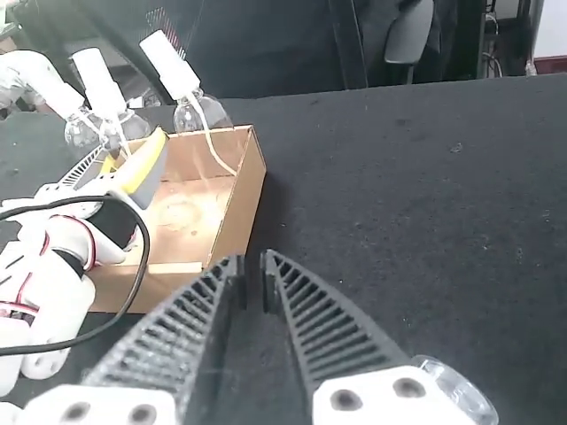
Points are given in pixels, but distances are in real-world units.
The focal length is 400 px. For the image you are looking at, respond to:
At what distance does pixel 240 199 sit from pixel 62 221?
0.117 m

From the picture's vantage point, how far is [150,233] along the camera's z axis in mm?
351

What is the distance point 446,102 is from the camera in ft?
1.250

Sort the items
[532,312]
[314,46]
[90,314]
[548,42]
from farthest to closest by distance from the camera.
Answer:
[548,42], [314,46], [90,314], [532,312]

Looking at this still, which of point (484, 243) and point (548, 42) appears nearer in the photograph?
point (484, 243)

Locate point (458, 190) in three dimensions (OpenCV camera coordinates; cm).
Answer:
(12.6, -1.7, 30.1)

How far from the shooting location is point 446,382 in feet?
0.664

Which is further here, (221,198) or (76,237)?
(221,198)

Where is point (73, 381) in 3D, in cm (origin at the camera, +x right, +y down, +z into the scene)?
(-14.2, 11.0, 26.2)

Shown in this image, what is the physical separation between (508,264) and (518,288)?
1.8 centimetres

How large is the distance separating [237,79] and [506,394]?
562 millimetres

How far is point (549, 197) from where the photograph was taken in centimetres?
27.7

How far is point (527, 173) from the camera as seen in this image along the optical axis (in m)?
0.297

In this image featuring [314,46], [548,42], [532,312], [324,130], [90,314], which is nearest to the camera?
[532,312]

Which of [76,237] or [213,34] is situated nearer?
[76,237]

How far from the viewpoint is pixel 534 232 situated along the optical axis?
0.260m

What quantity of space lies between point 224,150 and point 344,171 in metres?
0.105

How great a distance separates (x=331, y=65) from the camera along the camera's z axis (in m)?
0.561

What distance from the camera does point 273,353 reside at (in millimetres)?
242

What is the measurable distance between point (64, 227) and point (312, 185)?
0.191 meters

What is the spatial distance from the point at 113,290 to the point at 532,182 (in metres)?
0.304

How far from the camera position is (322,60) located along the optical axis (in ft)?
1.838

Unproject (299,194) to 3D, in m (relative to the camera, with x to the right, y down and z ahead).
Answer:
(0.007, -0.016, 0.342)
